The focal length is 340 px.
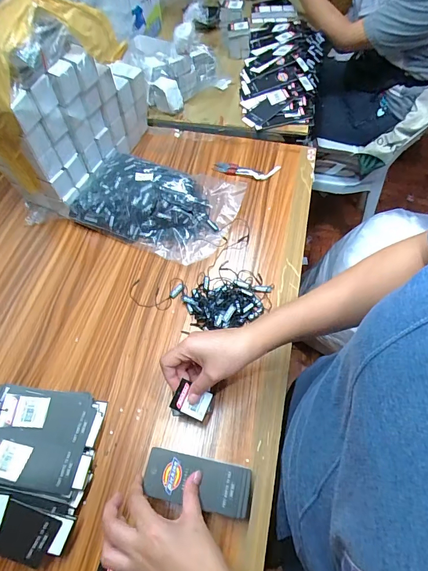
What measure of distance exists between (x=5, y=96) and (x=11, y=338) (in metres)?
0.34

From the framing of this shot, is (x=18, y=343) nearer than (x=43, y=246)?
Yes

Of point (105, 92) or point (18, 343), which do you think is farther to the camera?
point (105, 92)

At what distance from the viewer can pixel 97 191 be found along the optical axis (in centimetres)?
60.0

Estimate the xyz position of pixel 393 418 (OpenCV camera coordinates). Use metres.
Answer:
(0.103, 0.076, 0.197)

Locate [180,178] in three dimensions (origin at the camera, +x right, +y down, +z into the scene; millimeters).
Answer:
(-60, -189, 609)

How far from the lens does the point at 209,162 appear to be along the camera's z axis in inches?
29.51

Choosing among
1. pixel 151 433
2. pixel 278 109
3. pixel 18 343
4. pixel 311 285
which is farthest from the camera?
pixel 311 285

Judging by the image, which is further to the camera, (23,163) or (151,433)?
(23,163)

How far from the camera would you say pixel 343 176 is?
4.253ft

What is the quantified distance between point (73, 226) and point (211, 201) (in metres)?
0.25

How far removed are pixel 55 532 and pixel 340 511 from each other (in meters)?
0.32

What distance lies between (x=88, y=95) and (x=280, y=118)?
1.287 feet

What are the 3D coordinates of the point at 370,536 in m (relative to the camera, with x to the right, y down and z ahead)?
(0.082, 0.132, 0.181)

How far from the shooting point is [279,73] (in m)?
0.78

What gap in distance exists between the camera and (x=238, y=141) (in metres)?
0.73

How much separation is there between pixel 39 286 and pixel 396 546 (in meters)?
0.56

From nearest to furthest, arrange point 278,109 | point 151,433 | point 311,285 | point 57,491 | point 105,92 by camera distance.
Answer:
point 57,491, point 151,433, point 105,92, point 278,109, point 311,285

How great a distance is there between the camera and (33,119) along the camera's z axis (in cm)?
49.0

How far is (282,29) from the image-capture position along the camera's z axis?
0.89 m

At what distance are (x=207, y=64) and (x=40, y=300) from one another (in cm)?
60.6

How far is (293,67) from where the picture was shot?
30.86 inches

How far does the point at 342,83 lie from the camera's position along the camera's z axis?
1.06 m
